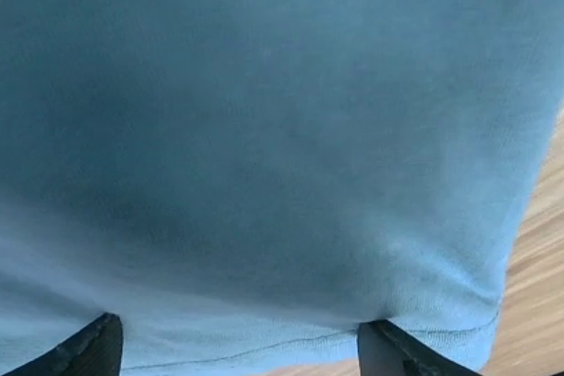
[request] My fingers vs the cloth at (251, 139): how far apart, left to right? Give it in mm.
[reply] Right: 2 mm.
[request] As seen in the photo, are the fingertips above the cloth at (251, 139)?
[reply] No.
